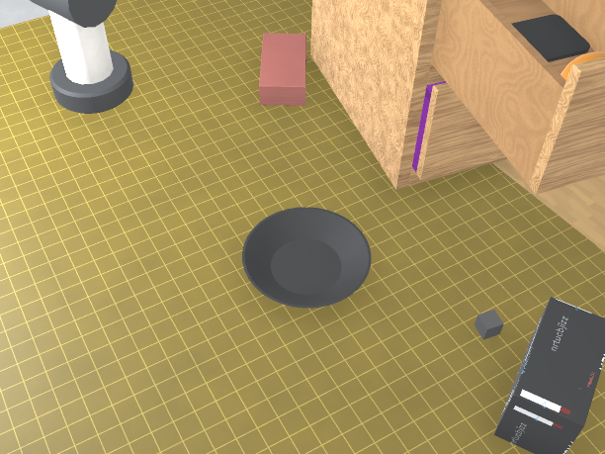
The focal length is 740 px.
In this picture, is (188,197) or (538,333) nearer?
(538,333)

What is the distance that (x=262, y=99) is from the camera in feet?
3.357

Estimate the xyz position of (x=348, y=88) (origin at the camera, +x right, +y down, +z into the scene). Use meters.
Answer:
(0.062, -0.185, 0.994)

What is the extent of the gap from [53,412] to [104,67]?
481mm

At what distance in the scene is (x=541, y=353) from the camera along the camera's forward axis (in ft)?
2.240

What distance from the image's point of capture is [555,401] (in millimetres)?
651

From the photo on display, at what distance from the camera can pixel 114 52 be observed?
104.6 cm

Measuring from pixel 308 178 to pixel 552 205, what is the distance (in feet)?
0.993

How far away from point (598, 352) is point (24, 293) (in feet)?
1.955

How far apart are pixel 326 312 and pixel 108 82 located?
1.484ft

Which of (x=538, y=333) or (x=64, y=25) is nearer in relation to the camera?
(x=538, y=333)

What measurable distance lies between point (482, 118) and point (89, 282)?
0.459 meters

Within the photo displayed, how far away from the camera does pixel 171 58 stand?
3.599 ft

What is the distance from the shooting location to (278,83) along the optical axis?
1.010m

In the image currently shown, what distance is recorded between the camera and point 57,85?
0.997m

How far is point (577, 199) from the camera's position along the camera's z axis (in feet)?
3.031

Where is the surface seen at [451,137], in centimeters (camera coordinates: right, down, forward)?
(17.5, -10.5, 87.6)

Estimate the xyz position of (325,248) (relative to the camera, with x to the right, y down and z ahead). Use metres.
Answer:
(0.027, 0.025, 0.860)

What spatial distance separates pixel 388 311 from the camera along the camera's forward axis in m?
0.809

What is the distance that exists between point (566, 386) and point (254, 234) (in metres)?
0.370
